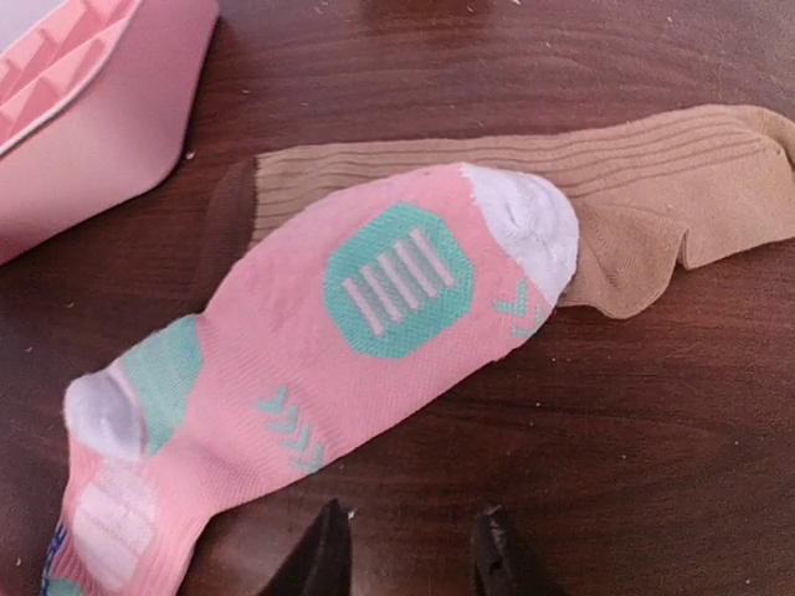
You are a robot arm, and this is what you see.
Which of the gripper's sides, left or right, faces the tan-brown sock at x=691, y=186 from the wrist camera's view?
right
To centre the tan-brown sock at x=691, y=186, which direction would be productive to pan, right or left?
right
